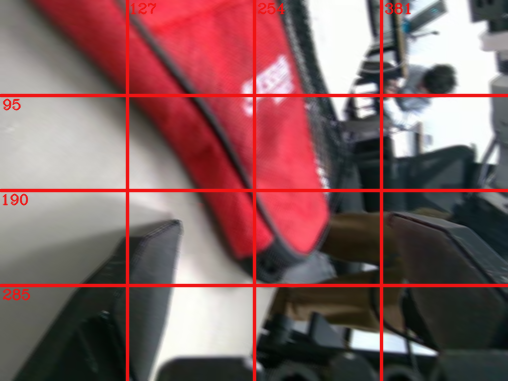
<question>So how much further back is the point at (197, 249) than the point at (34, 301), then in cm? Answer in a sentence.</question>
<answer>The depth offset of the point at (197, 249) relative to the point at (34, 301) is 4.9 centimetres.</answer>
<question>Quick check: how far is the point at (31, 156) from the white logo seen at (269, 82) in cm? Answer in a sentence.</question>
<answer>The real-world distance between the point at (31, 156) and the white logo seen at (269, 82) is approximately 9.7 centimetres.</answer>
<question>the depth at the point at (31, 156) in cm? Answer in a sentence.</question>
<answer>The point at (31, 156) sits 7.7 centimetres from the camera.</answer>
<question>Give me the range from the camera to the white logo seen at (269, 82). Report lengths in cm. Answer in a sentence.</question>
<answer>The camera is separated from the white logo seen at (269, 82) by 13.9 centimetres.</answer>
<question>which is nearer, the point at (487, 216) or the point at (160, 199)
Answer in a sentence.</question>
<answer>Between the point at (487, 216) and the point at (160, 199), the one more in the foreground is the point at (160, 199).</answer>
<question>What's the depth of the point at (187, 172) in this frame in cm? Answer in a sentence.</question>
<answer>Relative to the camera, the point at (187, 172) sits at a depth of 12.0 centimetres.</answer>
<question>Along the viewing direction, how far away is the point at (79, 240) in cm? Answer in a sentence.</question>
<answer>The point at (79, 240) has a depth from the camera of 8.7 centimetres.</answer>
